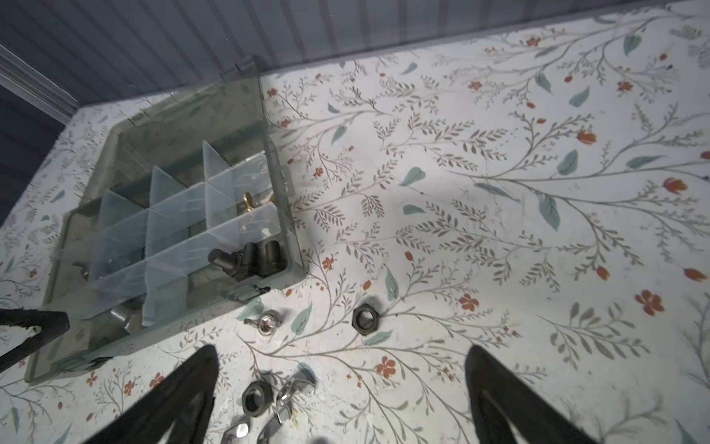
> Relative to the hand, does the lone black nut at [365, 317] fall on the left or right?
Right.
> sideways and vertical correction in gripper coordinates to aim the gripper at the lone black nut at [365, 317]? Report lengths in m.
You'd move 0.019 m to the right and 0.099 m down.
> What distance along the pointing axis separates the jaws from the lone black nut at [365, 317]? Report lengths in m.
About 0.112 m, forward only.
